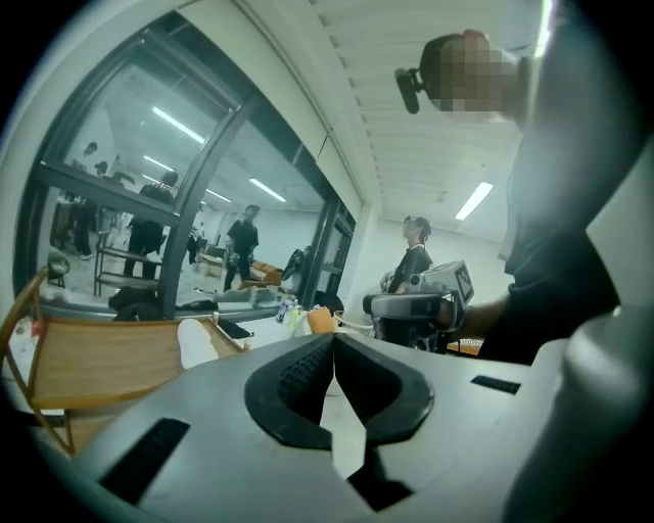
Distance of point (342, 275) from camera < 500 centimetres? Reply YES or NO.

YES

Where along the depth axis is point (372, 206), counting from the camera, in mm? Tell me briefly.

From the viewpoint of this photo, point (372, 206) is 3111 millimetres away.

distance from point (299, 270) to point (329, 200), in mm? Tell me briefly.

Point (299, 270) and point (329, 200) are 1160 millimetres apart.

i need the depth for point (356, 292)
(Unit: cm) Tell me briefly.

Point (356, 292) lies at roughly 314 centimetres from the camera.

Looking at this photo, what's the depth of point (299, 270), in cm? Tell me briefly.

The distance between the lens and point (299, 270) is 218 centimetres.

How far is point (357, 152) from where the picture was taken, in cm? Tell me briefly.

Measured from the camera, point (357, 152) is 183 centimetres away.

